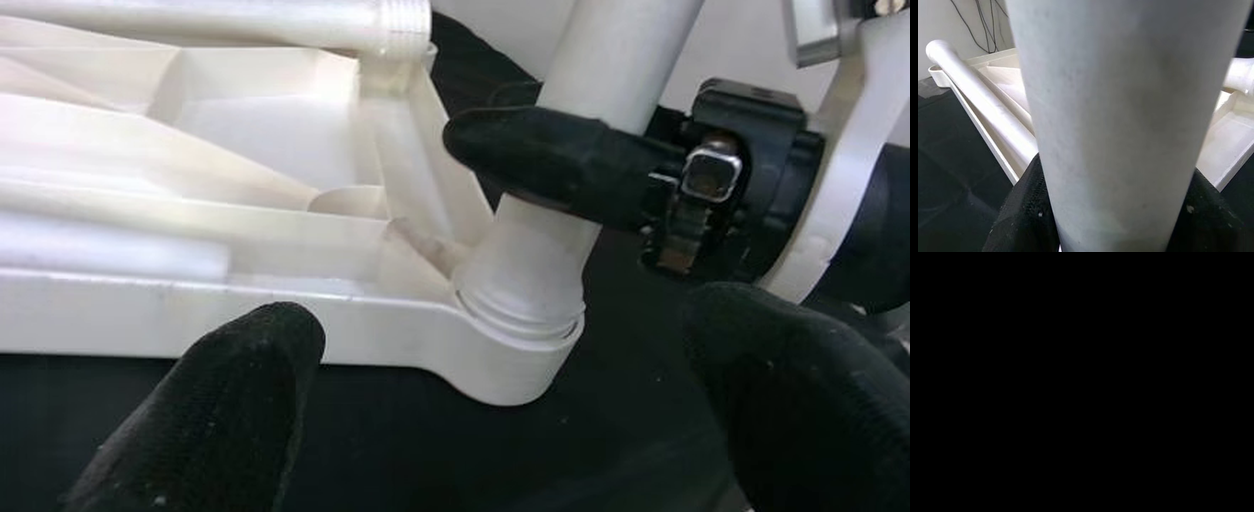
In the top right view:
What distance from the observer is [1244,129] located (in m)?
0.280

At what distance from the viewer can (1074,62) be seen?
4.5cm

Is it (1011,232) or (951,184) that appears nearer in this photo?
(1011,232)

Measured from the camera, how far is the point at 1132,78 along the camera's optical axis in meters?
0.045

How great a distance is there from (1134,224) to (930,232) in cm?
23.7

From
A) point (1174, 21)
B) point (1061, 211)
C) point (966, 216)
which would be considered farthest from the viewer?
point (966, 216)

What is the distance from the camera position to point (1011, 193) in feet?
0.214

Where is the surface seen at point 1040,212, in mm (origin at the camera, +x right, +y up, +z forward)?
(-13, -26, 61)

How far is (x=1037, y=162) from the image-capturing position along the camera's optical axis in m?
0.073

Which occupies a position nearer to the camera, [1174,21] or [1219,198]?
[1174,21]

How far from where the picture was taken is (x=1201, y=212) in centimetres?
6.2

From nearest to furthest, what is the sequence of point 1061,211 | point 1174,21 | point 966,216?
point 1174,21
point 1061,211
point 966,216

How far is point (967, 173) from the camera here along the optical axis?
10.43 inches

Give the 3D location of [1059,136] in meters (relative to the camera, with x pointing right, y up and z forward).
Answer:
(-0.007, -0.003, 0.056)

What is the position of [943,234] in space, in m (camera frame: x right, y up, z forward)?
(-0.138, -0.108, 0.206)

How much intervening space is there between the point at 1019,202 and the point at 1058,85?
0.036 meters

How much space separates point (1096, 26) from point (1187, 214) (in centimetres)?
5.8

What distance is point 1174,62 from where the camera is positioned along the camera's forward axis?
0.043 meters

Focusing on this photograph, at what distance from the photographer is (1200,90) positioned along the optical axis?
4.8 cm

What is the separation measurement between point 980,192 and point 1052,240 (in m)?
0.215

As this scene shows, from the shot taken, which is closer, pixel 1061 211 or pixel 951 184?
pixel 1061 211

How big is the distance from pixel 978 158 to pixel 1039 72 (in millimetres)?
271

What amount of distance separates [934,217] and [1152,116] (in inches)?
10.34
